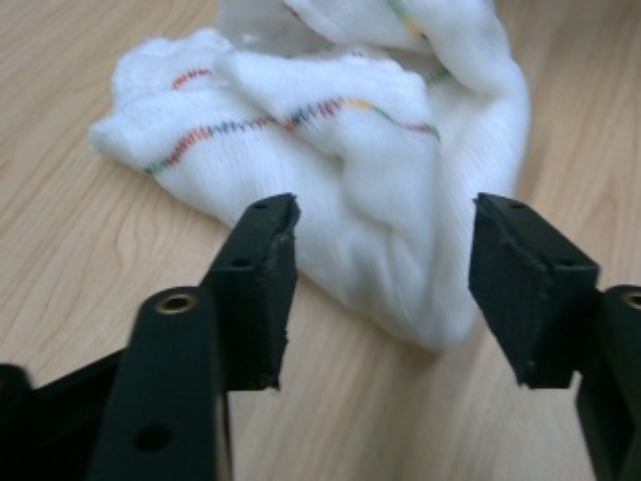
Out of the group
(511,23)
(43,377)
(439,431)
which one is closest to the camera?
(439,431)

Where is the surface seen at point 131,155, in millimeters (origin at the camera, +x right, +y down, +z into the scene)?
(-71, -32, 170)

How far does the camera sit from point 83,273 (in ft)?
0.540

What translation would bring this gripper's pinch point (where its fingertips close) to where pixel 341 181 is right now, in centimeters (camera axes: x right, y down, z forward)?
(-1.3, -2.5, 2.4)

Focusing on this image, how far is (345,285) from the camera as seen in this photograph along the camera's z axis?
140 millimetres

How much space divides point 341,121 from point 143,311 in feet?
0.285

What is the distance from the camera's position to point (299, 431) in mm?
130

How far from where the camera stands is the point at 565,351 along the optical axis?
7.5cm

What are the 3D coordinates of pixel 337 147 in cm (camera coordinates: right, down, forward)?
(0.6, -2.9, 13.7)

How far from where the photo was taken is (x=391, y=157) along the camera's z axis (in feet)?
0.431

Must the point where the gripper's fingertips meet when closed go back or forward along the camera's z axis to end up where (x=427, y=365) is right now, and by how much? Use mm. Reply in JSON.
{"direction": "forward", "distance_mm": 23}

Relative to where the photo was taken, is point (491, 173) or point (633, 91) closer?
point (491, 173)

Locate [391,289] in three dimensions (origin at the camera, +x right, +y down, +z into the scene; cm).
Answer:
(2.2, 1.5, 13.1)

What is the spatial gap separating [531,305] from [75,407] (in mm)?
77

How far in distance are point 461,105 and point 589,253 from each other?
0.231 ft

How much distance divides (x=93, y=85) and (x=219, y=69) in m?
0.082

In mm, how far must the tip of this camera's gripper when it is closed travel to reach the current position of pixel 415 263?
20

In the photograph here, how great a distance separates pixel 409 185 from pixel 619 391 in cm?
7.9

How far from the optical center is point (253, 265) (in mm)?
79

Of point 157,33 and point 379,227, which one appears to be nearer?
point 379,227

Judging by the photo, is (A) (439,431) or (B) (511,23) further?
(B) (511,23)

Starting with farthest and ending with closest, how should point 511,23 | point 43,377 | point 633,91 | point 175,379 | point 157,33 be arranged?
point 157,33 → point 511,23 → point 633,91 → point 43,377 → point 175,379

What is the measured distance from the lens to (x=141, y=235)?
16.9 centimetres

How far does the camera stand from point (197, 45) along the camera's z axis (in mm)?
198

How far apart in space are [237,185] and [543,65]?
0.148 m

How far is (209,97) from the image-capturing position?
0.168 metres

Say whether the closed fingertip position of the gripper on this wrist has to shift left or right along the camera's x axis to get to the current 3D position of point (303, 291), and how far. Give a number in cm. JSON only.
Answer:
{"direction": "left", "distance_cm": 2.5}
